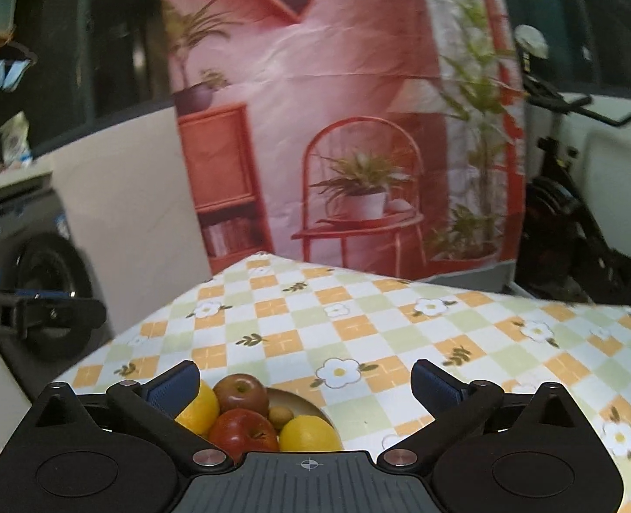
(1) How far back from the lens is the small kiwi-like fruit at (x=279, y=415)?
Solution: 11.6 in
(2) closer one? the surface at (x=199, y=397) / the surface at (x=128, y=77)
Solution: the surface at (x=199, y=397)
(3) Give me the depth of the lemon at (x=309, y=434).
Solution: 9.2 in
(4) What's the camera depth reading for the surface at (x=294, y=189)?
Solution: 37.6 in
(5) The lemon at (x=309, y=434) and the small kiwi-like fruit at (x=279, y=415): distance?
Solution: 2.8 in
